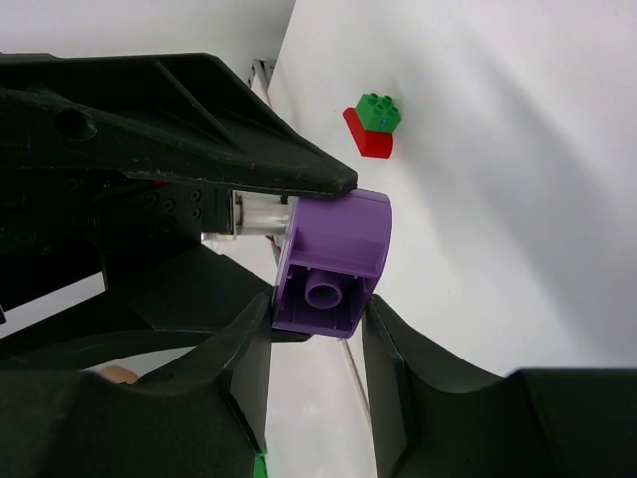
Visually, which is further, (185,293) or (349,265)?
(185,293)

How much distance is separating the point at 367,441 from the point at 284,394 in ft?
0.803

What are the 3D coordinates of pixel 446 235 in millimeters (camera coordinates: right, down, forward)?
(100, -7, 324)

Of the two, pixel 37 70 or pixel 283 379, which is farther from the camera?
pixel 283 379

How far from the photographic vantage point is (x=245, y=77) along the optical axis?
78.2 cm

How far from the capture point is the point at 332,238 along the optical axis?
12.5cm

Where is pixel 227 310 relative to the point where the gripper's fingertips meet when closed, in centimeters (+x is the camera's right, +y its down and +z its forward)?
(-3.8, 0.6, 1.5)

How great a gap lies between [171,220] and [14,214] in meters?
0.060

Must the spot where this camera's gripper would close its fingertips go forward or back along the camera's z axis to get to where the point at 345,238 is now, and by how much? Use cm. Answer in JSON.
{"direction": "back", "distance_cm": 2.4}

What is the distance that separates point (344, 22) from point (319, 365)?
430 mm

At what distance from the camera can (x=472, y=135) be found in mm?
298

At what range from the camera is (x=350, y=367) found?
455mm

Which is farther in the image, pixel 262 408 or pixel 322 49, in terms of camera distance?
pixel 322 49

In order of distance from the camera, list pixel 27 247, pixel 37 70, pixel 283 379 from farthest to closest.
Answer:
pixel 283 379 > pixel 27 247 > pixel 37 70

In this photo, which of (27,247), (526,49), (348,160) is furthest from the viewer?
(348,160)

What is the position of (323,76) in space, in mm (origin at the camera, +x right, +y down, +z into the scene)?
(-2, -219, 509)

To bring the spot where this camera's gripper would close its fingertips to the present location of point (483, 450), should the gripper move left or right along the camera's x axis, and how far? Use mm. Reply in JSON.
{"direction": "right", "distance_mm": 22}

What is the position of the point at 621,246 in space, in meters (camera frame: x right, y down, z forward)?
(0.161, 0.001, 0.210)

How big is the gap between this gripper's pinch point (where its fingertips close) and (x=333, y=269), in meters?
0.028

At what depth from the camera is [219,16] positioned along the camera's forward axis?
0.670 metres

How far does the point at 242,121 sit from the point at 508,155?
20.5cm

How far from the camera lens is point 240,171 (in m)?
0.117

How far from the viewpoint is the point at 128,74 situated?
12.7cm

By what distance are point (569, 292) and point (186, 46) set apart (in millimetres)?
721

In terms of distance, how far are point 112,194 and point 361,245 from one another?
0.100m

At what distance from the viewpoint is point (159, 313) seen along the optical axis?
15.7 centimetres

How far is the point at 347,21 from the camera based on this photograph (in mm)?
456
